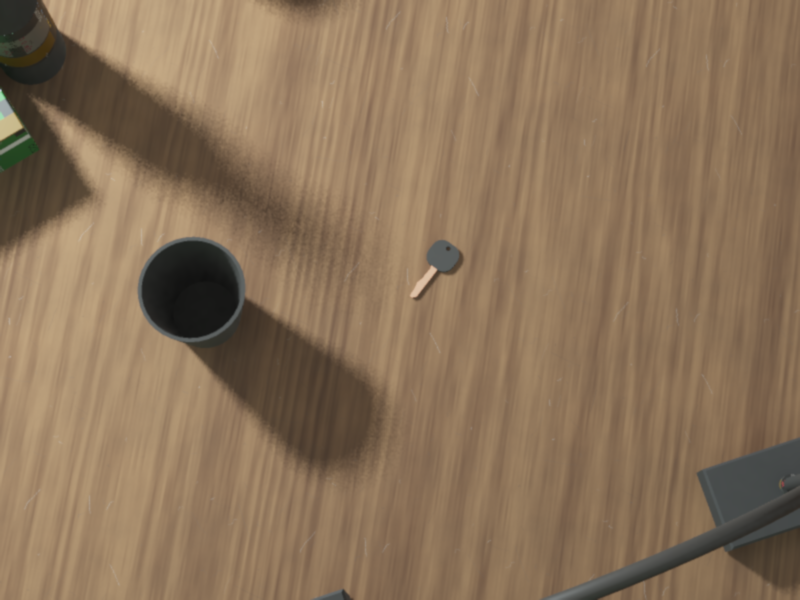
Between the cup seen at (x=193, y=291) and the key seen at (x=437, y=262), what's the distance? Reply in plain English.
Going straight from the cup seen at (x=193, y=291) to the key seen at (x=437, y=262) covers 0.21 m.
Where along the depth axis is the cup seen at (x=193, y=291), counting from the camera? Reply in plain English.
The cup seen at (x=193, y=291) lies at roughly 1.35 m from the camera.
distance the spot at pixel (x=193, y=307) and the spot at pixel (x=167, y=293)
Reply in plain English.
The 3D distance between the spot at pixel (x=193, y=307) and the spot at pixel (x=167, y=293) comes to 0.03 m.
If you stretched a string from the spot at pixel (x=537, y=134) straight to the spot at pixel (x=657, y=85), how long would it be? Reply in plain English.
The real-world distance between the spot at pixel (x=537, y=134) and the spot at pixel (x=657, y=85) is approximately 0.12 m.
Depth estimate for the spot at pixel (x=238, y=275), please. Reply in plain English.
From the lens, the spot at pixel (x=238, y=275) is about 1.28 m away.
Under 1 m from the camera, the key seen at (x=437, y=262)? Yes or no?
no
